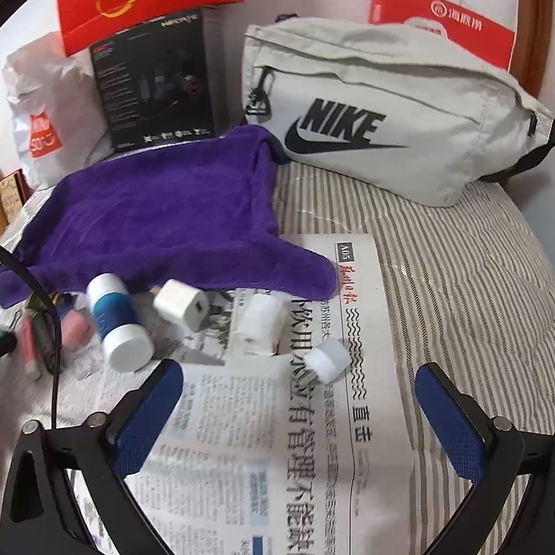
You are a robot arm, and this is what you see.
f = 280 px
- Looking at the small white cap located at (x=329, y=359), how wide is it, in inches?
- 1.0 inches
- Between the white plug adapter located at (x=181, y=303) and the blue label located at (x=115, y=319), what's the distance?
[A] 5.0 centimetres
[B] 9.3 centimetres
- [A]
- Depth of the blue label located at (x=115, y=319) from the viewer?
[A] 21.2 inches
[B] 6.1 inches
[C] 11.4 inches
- [B]
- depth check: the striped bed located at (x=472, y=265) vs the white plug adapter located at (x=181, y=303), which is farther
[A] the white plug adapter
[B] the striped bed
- [B]
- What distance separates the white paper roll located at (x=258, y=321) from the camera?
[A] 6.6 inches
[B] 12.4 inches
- [A]
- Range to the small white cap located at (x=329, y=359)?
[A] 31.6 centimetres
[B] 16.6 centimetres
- [B]
